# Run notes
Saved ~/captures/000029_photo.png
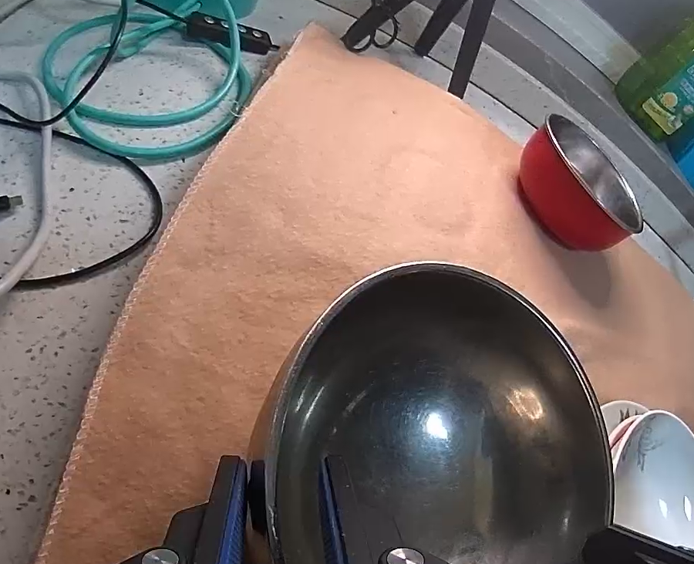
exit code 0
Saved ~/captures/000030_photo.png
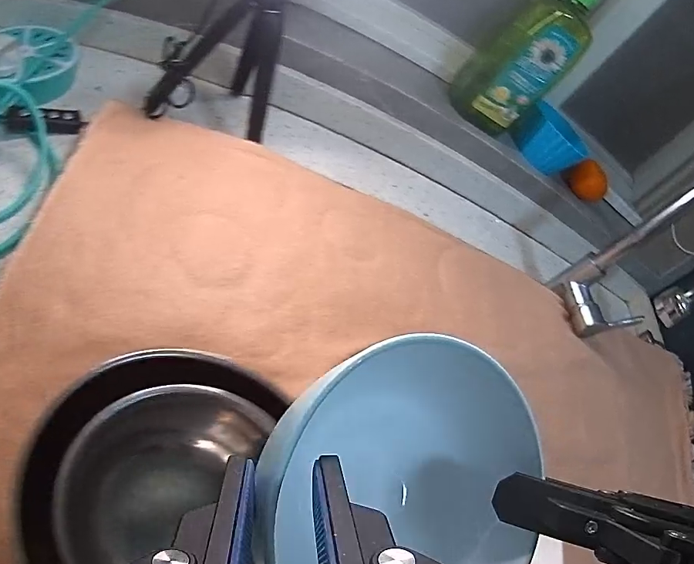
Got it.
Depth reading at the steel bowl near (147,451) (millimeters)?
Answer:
176
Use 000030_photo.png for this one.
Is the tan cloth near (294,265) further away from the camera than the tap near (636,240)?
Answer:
No.
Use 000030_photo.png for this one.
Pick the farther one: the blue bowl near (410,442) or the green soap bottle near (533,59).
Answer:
green soap bottle
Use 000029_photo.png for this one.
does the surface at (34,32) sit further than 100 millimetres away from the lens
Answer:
Yes.
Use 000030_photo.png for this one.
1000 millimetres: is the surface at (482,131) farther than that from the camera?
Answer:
No.
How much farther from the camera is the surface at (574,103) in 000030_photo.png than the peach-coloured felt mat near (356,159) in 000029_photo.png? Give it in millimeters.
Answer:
389
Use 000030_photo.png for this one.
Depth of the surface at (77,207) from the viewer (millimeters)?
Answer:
275
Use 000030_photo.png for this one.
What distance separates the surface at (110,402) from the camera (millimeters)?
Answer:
168
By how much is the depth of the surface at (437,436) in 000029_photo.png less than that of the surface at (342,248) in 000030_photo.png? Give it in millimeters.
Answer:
232
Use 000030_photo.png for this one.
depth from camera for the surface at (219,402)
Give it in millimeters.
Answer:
194
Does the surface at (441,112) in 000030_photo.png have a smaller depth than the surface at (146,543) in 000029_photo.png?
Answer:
No.
